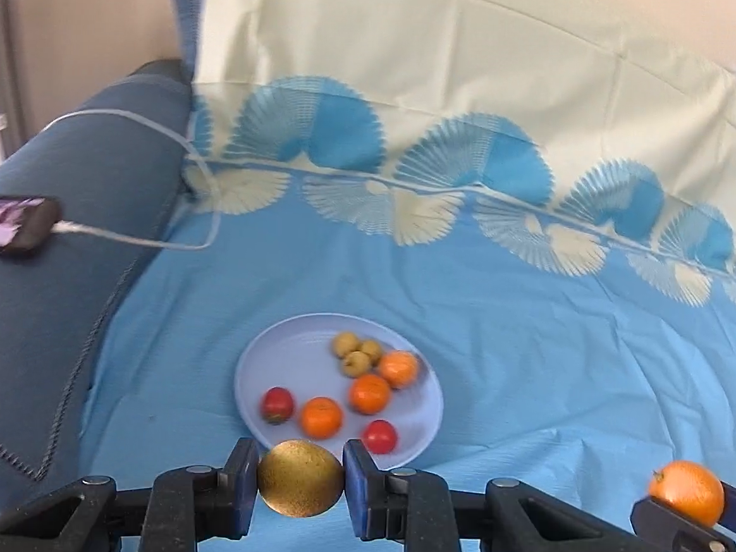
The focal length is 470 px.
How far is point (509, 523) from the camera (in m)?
0.076
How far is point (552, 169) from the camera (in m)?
0.663
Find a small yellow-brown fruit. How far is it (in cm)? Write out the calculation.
Pixel: (300, 480)
Opposite edges: (300, 439), (300, 516)
Apparent size = 516 − 439 = 77 px
Actual size ≈ 2.3 cm
Depth = focal length × actual size ÷ apparent size = 470 × 2.3 ÷ 77 = 14.0 cm
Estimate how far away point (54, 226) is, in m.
0.339
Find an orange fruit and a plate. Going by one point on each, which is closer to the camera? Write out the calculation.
Orange fruit: at (321, 417), depth ≈ 39.5 cm
Plate: at (293, 354), depth ≈ 46.9 cm
Depths: 39.5 < 46.9
Closer to the camera: orange fruit
